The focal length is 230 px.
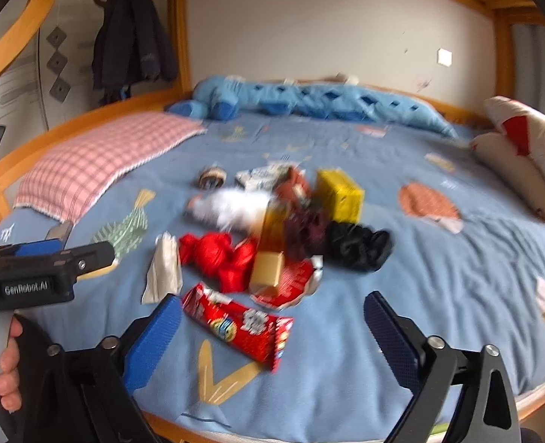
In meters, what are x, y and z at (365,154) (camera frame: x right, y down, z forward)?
(0.257, -0.187, 0.590)

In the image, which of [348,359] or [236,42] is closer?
[348,359]

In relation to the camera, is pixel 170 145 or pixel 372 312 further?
pixel 170 145

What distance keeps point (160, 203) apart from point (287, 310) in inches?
11.75

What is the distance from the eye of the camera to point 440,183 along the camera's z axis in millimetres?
439

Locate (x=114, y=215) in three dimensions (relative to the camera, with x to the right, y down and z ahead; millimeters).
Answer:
(-286, -14, 347)

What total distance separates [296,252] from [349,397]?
0.490 feet

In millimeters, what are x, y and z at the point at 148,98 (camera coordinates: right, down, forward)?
(-609, -613, 900)

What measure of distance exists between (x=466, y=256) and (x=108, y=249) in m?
0.407

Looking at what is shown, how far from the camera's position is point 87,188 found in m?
0.367

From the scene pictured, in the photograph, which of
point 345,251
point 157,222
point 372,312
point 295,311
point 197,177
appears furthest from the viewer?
point 197,177

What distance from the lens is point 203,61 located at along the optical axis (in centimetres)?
110.4

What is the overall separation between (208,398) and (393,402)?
0.158m

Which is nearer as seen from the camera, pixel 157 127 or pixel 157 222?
pixel 157 222

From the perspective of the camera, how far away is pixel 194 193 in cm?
40.7

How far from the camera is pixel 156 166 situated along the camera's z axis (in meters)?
0.527

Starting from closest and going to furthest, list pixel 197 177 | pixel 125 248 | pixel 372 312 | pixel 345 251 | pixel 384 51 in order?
pixel 372 312 → pixel 345 251 → pixel 125 248 → pixel 197 177 → pixel 384 51

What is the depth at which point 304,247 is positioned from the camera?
233 millimetres

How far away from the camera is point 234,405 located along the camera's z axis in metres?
0.141

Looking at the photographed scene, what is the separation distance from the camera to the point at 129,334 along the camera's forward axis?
0.072 metres

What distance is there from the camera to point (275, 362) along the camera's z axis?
15.9 centimetres

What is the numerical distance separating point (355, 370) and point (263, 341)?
3.32 inches

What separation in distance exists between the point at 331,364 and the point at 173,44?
153.6cm
